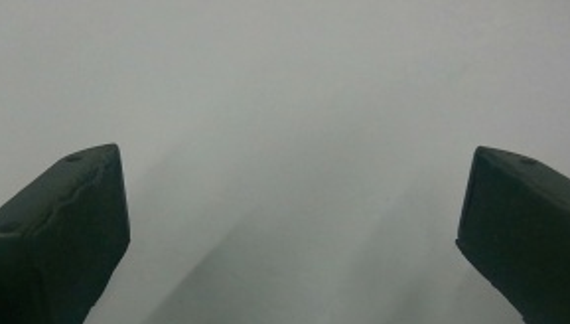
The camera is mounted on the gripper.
**Question:** What distance separates the white counter seen at <275, 72> from the camera?
**Answer:** 15.9 cm

**Question:** What distance separates the surface at <448, 6> from the camera?
**Answer:** 17.7 cm

**Question:** What distance separates the surface at <340, 18> from the camera?
**Answer:** 17.4 cm

**Question:** What distance separates the surface at <105, 240> from the camera?
**Answer:** 8.5 cm

**Question:** What distance separates the surface at <152, 243> from the camera?
**Answer:** 12.2 cm

**Question:** What distance separates the surface at <561, 18> from the camera?
**Answer:** 17.2 cm

**Question:** Tell me how far it is between the surface at <561, 18> and the white counter seen at <275, 72>.
**Answer:** 11.3 cm

**Question:** From the viewpoint of this shot, is the surface at <551, 81> under 10 cm away? True or false?
**Answer:** False

